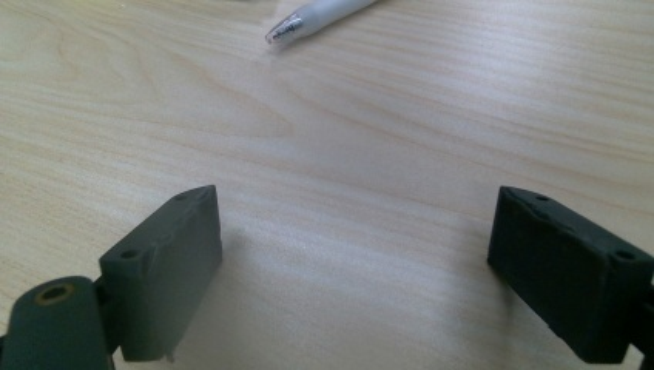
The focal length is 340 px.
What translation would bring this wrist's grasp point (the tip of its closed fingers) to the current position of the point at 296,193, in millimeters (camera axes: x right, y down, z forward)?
(-19, -4, 1)

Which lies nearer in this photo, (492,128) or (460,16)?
(492,128)

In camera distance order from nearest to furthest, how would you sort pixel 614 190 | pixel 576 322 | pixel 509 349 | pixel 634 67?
pixel 576 322 → pixel 509 349 → pixel 614 190 → pixel 634 67

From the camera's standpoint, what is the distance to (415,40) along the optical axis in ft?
0.488

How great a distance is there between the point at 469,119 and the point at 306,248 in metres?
0.079

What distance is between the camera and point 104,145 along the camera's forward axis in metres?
0.122

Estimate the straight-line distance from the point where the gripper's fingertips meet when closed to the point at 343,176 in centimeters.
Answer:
1.0

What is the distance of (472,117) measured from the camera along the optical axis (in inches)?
5.04

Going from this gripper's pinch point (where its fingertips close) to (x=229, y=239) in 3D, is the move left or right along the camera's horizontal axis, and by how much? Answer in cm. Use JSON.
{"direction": "left", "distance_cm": 3.9}

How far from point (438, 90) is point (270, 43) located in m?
0.073

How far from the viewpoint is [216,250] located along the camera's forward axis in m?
0.100

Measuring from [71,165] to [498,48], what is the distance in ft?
0.579

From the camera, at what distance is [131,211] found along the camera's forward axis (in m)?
0.110

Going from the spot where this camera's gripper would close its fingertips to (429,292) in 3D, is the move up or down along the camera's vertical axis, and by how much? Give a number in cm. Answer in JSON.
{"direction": "down", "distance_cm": 2.5}

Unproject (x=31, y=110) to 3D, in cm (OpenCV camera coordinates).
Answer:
(-11.5, -2.9, 13.0)

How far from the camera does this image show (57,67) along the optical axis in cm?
14.1

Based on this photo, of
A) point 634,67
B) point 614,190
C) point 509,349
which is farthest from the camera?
point 634,67

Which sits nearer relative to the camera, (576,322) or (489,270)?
(576,322)

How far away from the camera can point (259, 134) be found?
124mm

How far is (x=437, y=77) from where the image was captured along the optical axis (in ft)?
0.453

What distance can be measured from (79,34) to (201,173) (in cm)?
10.0

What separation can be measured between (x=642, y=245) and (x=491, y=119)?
6.2 centimetres

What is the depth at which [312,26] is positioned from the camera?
0.143 m

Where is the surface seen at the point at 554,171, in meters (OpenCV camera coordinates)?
(0.080, -0.004, 0.117)

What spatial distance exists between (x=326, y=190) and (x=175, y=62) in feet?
0.291

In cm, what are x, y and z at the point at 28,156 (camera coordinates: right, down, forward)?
(-10.7, -1.0, 12.0)

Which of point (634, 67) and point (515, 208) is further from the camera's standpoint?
point (634, 67)
